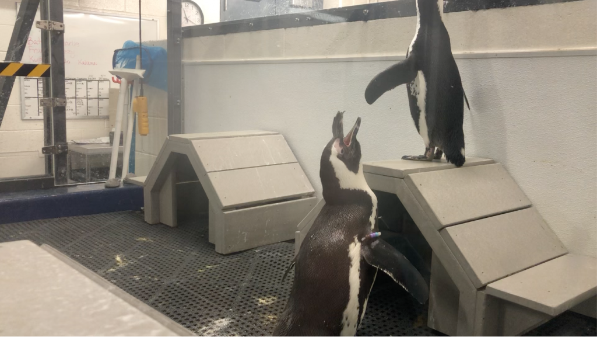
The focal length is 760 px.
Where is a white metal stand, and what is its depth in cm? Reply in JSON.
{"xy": [119, 118], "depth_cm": 455.3}
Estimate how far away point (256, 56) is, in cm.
461.0
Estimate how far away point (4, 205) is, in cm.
404.1
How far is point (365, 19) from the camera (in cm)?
385.8
